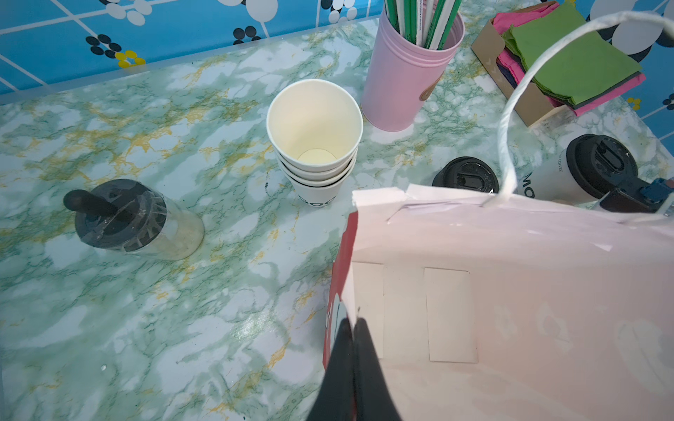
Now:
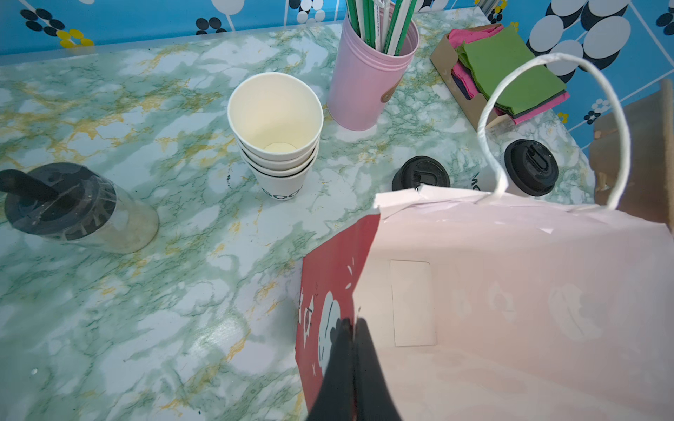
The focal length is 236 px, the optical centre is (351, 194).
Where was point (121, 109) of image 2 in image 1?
[169, 122]
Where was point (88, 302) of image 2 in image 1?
[146, 305]
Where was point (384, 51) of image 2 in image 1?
[426, 45]
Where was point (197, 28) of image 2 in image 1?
[234, 38]
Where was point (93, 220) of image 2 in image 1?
[147, 233]
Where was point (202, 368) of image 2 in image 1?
[246, 374]
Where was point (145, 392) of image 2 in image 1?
[196, 393]
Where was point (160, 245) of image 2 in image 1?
[205, 252]
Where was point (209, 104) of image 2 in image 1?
[246, 113]
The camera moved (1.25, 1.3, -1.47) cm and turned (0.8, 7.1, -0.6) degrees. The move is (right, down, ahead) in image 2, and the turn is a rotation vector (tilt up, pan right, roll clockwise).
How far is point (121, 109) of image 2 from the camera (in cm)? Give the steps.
Same point in image 1: (169, 122)
Lens distortion: small
Without the rotation = (169, 122) rotated by (-0.8, -7.1, 0.6) degrees = (119, 115)
Disparity in y = 115 − 109 = 6 px, too small to triangulate
Depth by eye ≈ 34.4 cm
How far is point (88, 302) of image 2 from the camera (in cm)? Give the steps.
Same point in image 1: (146, 305)
Lens distortion: small, but non-square pixels can throw off triangulation
Depth by eye ≈ 26.9 cm
